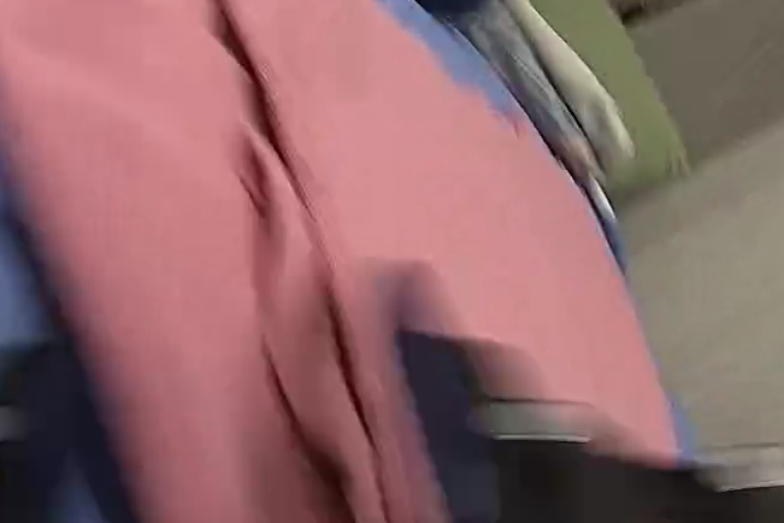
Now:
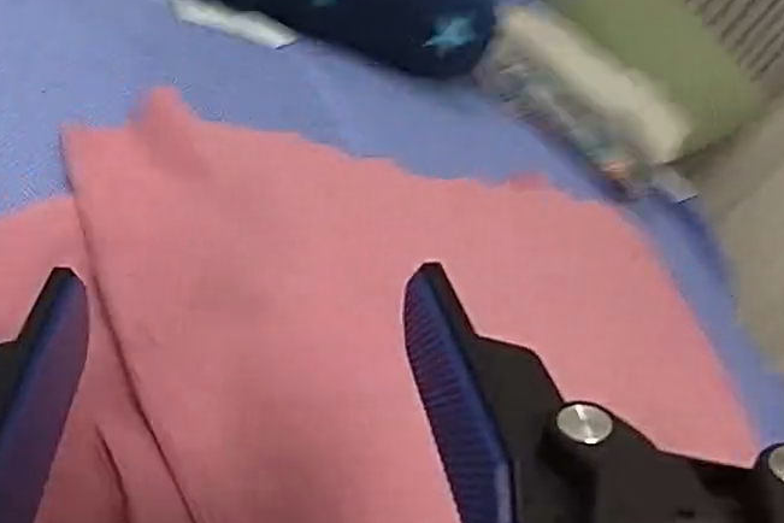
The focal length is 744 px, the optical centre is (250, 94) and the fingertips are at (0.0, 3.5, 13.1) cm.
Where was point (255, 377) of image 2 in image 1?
[357, 160]
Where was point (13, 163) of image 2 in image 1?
out of view
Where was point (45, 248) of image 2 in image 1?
out of view
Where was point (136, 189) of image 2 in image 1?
out of view
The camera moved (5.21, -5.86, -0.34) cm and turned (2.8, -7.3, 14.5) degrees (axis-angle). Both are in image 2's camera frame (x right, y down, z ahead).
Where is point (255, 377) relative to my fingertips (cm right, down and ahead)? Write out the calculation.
Same point in image 1: (357, 160)
Lens distortion: small
Corrected for the turn = (357, 160) rotated by (-2.8, 7.3, -14.5) degrees = (474, 157)
Parallax in y = 157 - 377 = -220 px
Pixels from centre = 157 - 94 = 63 px
Depth = (focal length * move down - pixels from centre * move ahead) / parallax = (744 * (-5.86) - 63 * (-0.34)) / (-220) = (-4359.84 - (-21.42)) / (-220) = -4338.42 / (-220) = 19.7 cm
Right of the camera ≈ 0.2 cm
Down from the camera ≈ 7.9 cm
From the fingertips = (right, down, depth) - fingertips = (0.2, 7.9, 19.7) - (0.0, 3.5, 13.1) = (0.2, 4.4, 6.6) cm
Between the fingers? no
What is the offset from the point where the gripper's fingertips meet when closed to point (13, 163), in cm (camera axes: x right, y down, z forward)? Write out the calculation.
Same point in image 1: out of view, so can't triangulate
Depth ≈ 21.3 cm
Right of the camera ≈ -7.0 cm
Down from the camera ≈ 2.0 cm
From the fingertips = (right, down, depth) - fingertips = (-7.0, 2.0, 21.3) - (0.0, 3.5, 13.1) = (-7.0, -1.5, 8.2) cm
Between the fingers? no
